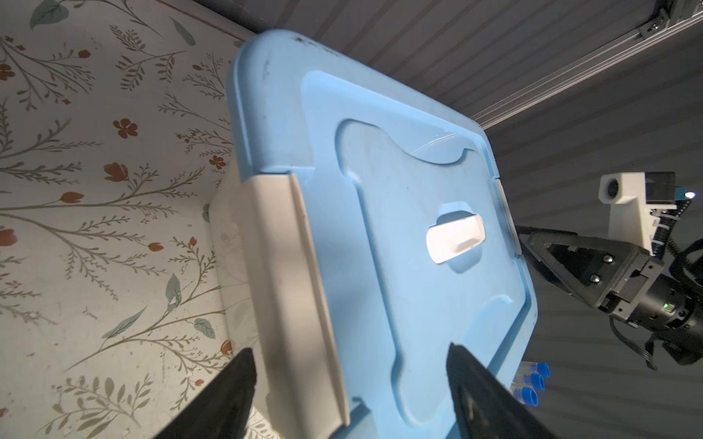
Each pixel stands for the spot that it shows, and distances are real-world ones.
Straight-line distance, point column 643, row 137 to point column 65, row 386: 35.0 inches.
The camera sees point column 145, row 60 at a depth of 9.4 inches.
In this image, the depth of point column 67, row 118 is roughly 7.6 inches.
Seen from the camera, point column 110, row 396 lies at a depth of 6.9 inches.
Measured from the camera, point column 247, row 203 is 3.9 inches away.
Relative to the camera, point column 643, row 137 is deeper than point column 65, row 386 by 13.2 inches.
